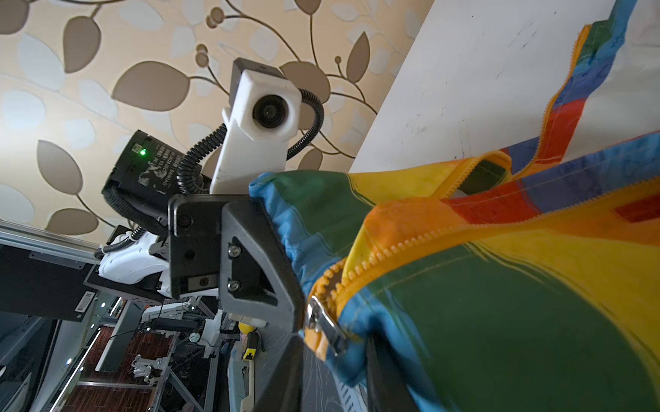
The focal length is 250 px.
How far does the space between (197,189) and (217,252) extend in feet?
0.172

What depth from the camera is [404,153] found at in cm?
49.0

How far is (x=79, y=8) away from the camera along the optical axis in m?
0.483

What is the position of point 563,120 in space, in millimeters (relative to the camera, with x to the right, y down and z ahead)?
(232, -80, 249)

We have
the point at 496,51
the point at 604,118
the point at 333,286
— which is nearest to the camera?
the point at 333,286

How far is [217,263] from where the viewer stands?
0.184 metres

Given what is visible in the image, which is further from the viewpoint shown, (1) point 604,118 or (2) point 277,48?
(2) point 277,48

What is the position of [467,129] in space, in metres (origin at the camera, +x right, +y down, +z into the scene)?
(0.206, -0.107, 0.377)

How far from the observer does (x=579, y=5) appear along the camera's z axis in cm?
29.5

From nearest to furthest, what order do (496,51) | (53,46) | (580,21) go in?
1. (580,21)
2. (496,51)
3. (53,46)

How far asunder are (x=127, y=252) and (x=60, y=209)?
1.438 feet

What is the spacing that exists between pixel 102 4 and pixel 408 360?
738 millimetres

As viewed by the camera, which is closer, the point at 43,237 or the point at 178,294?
the point at 178,294

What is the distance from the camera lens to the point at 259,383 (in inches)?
27.37

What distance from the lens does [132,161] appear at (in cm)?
21.4

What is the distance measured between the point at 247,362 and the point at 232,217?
2.564 feet

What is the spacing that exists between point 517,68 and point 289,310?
411 mm

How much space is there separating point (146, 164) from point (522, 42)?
0.476 m

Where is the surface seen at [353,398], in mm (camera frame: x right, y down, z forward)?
(34, 263, 371)

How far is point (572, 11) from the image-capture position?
30.0 cm

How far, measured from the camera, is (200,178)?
0.217 meters

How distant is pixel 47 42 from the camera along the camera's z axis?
48.8 centimetres

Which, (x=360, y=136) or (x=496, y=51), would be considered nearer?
(x=496, y=51)
